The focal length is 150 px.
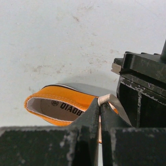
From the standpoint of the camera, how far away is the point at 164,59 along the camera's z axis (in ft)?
0.309

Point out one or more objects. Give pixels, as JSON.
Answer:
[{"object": "lace strand", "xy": [108, 99]}]

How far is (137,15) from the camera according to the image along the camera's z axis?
26.1cm

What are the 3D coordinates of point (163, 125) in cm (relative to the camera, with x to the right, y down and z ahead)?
(6.3, 3.3, 10.9)

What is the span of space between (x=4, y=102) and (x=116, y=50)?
0.219 meters

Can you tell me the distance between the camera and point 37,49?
10.84 inches

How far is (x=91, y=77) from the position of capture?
10.50 inches

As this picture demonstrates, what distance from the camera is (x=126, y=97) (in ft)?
0.441

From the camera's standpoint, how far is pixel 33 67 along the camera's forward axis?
27.6 cm

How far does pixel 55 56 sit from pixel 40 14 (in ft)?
0.261

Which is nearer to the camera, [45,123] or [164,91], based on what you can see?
[164,91]

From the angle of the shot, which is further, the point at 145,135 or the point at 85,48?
the point at 85,48

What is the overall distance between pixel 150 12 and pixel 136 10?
2.7 centimetres

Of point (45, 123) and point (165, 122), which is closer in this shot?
point (165, 122)

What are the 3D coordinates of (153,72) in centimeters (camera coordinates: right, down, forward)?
(4.4, -0.6, 8.7)

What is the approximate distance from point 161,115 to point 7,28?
0.941ft

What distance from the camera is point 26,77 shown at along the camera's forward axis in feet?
0.907

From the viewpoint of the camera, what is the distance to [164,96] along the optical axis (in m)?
0.092
